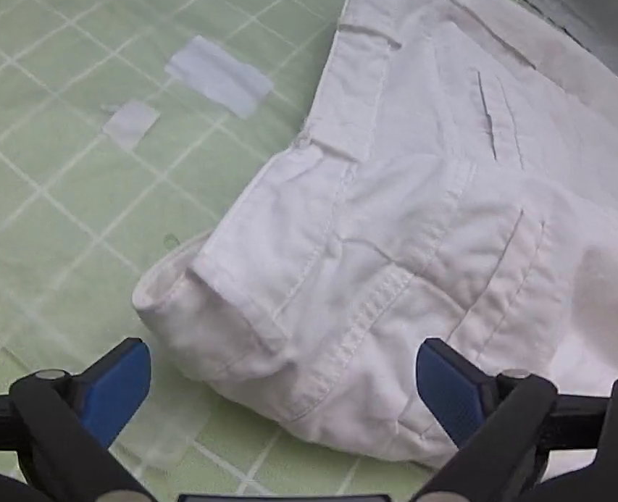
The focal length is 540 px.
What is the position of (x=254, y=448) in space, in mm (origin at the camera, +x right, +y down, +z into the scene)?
(-22, 82, 214)

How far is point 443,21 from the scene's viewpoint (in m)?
0.361

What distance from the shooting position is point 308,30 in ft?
1.152

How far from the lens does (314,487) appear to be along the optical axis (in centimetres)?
21.4

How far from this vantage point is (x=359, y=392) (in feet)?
0.644

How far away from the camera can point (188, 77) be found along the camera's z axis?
11.51 inches

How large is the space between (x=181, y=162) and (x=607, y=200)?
33.7cm

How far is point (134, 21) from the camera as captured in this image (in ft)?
0.977

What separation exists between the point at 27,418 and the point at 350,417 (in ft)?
0.458

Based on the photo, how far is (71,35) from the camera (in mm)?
276

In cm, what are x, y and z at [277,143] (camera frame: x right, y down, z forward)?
(-1.7, -5.9, 29.4)

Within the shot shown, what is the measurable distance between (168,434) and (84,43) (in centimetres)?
21.9

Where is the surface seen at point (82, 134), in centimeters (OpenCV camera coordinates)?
(-11.4, -5.8, 25.1)

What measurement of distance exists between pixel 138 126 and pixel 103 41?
0.067 meters

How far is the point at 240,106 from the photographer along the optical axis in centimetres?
29.7

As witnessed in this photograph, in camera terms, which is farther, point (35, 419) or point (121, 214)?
point (121, 214)

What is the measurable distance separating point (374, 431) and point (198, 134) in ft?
0.569

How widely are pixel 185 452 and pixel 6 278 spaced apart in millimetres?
106

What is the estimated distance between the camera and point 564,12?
0.527m
